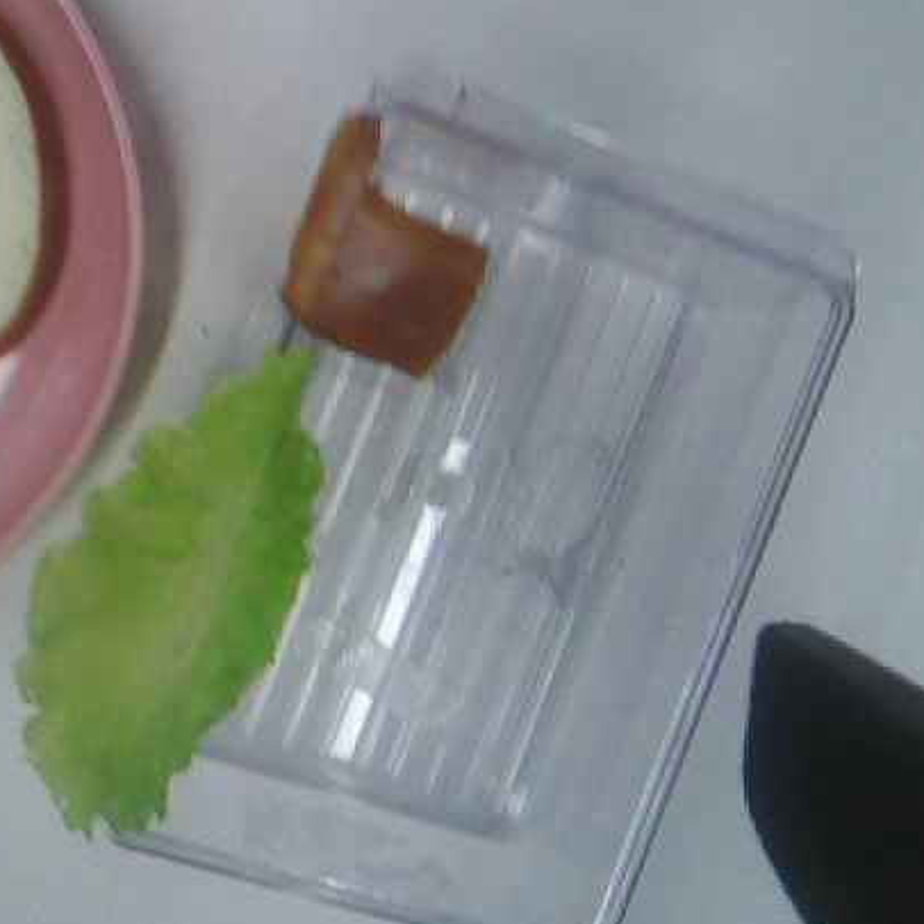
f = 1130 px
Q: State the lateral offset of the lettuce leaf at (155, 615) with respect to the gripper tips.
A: 2.8cm left
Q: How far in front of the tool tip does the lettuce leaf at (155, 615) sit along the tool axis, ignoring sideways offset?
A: roughly 11.0cm
